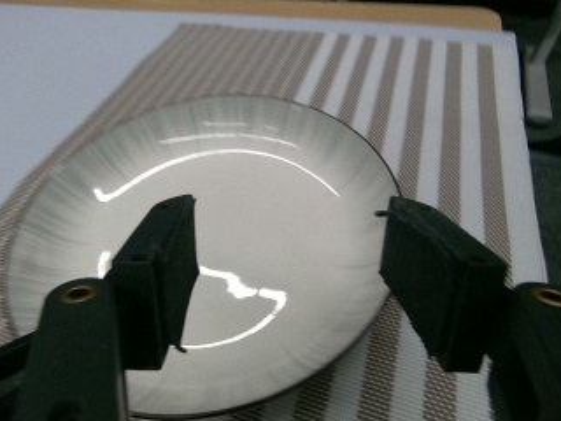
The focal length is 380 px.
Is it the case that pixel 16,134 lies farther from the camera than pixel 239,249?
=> Yes.
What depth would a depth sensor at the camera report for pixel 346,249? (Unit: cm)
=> 19.3cm.
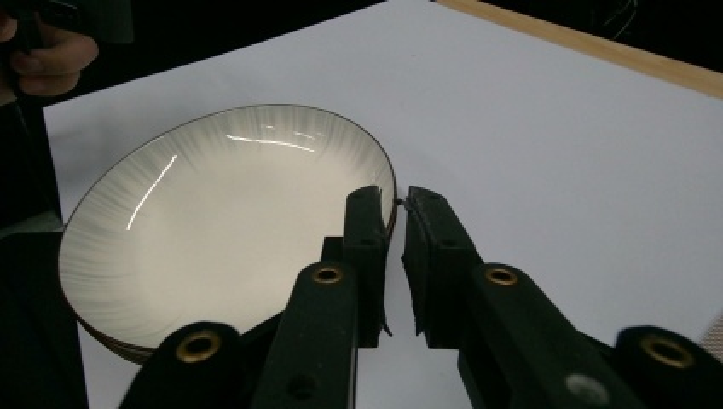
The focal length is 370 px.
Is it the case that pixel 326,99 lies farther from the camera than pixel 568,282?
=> Yes.
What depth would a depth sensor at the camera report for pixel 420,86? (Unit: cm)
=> 36.8cm.
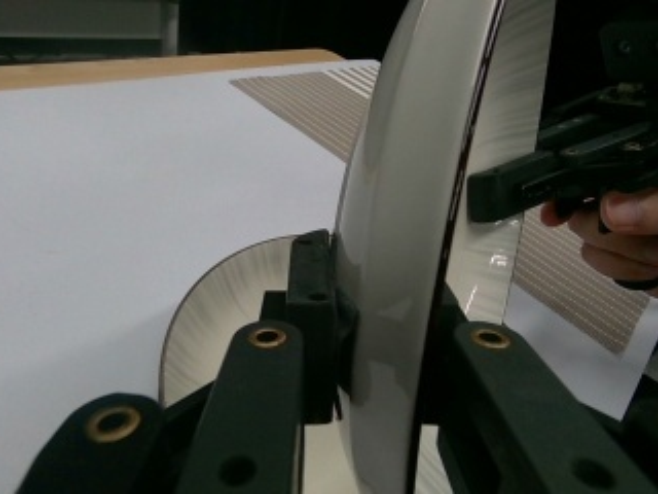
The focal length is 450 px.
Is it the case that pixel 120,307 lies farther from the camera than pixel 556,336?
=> No.
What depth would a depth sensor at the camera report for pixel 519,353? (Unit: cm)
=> 7.2cm.
